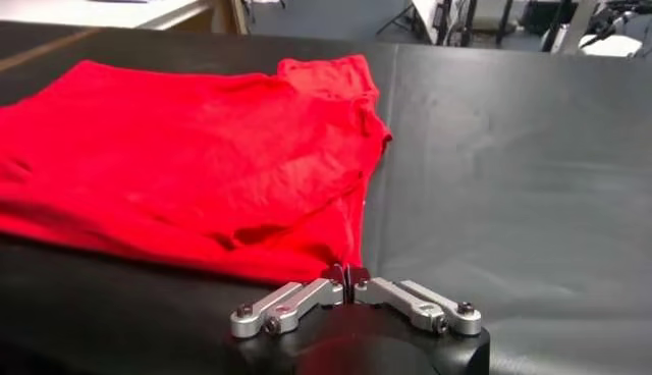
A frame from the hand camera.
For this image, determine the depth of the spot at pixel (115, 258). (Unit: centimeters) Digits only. 27.6
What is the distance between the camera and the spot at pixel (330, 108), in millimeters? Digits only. 415
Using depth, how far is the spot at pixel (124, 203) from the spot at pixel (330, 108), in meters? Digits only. 0.246
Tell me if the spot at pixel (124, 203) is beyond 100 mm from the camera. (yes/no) yes
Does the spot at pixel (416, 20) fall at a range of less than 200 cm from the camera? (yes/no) no
